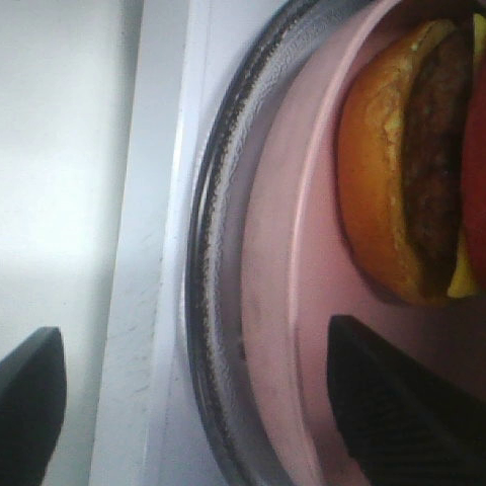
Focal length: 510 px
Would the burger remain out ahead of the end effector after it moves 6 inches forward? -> No.
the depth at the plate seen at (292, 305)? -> Approx. 5 inches.
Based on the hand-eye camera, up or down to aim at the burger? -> Up.
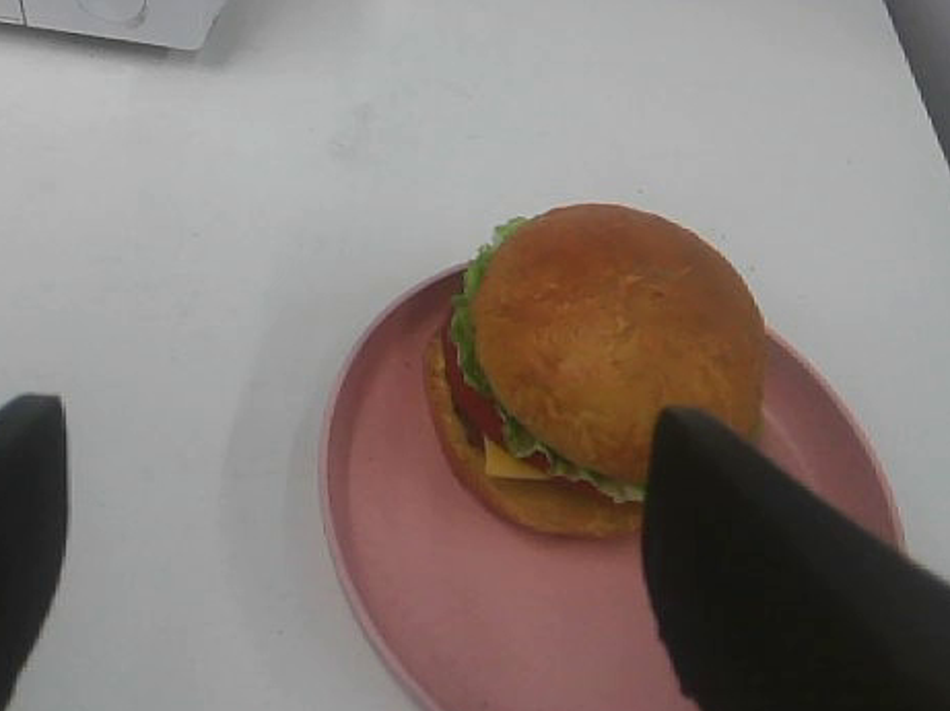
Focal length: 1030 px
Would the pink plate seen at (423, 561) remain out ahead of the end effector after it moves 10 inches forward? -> No.
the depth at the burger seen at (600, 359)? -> Approx. 13 inches.
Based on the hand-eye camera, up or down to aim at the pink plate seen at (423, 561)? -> Down.
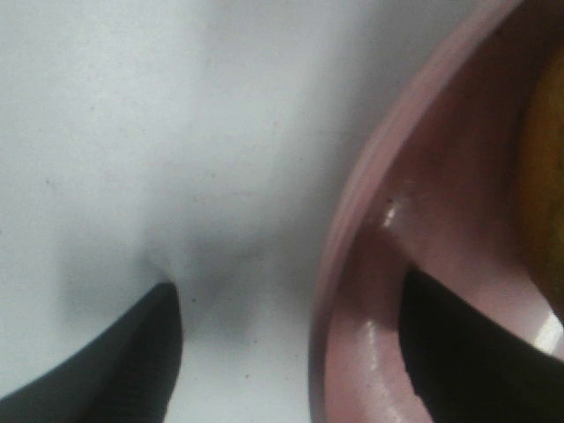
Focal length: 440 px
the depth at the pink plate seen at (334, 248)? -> Approx. 4 inches.
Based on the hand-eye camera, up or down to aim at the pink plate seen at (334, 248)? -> Up.
